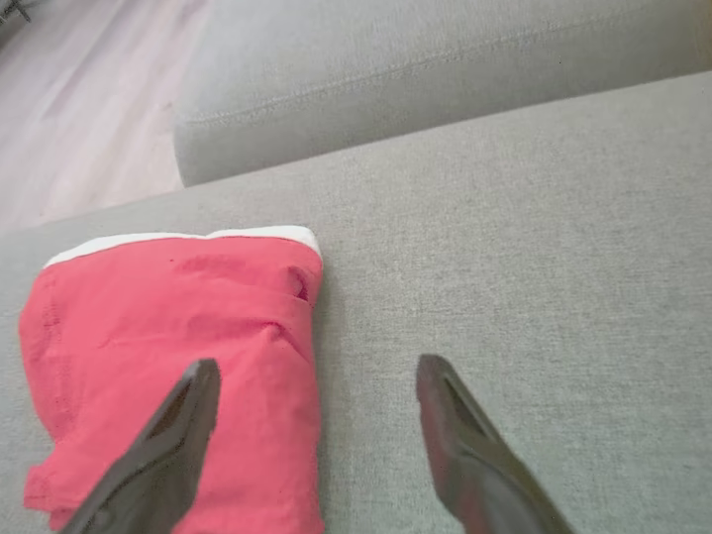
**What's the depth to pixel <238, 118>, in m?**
0.543m

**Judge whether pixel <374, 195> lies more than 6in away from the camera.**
yes

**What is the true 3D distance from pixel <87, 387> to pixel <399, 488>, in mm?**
153mm

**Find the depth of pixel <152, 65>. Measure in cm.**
163.8cm

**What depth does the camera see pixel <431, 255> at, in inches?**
10.4in

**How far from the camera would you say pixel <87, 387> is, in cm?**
21.8cm

